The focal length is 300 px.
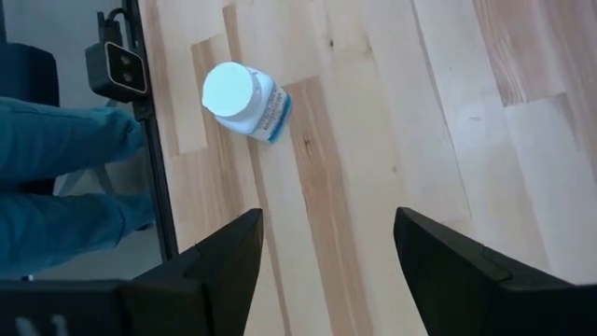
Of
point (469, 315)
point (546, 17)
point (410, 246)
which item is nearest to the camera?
point (469, 315)

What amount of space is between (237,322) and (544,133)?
0.27 m

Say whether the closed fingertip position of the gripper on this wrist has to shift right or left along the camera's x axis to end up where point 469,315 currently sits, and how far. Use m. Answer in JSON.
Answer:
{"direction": "right", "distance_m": 0.026}

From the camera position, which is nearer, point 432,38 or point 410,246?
point 410,246

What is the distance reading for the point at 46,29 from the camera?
142.0 cm

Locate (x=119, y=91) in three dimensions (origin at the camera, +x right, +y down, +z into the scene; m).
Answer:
(-0.178, -0.077, 0.291)

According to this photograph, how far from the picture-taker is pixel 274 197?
28.6cm

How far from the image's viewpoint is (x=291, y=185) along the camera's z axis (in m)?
0.28

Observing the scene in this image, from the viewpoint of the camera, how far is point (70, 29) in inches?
54.37

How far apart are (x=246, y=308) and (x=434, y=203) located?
0.681 ft

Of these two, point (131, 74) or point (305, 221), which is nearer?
point (305, 221)

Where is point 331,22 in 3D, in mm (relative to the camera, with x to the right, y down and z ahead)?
(26, -138, 281)

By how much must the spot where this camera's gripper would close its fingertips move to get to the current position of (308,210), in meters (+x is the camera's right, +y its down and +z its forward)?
(-0.006, 0.018, 0.168)

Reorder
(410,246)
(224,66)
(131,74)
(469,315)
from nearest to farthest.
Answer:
(469,315) < (410,246) < (224,66) < (131,74)

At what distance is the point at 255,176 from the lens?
292mm

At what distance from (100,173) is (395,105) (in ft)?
4.20

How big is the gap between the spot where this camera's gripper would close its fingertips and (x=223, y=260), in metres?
0.05

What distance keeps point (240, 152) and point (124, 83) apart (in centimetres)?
12.9

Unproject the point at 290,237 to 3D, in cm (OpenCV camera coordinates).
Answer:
(-1.2, 6.2, 28.0)

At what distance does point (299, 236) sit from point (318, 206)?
0.03 meters

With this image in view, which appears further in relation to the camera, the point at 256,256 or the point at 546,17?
the point at 546,17

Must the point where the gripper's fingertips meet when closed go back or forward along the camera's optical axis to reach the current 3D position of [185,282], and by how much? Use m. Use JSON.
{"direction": "back", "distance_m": 0.052}

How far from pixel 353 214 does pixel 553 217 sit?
15.2cm

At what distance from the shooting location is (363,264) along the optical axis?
0.26m

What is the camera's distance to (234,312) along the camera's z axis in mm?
74

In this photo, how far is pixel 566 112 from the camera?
0.756ft

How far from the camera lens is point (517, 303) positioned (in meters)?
0.05
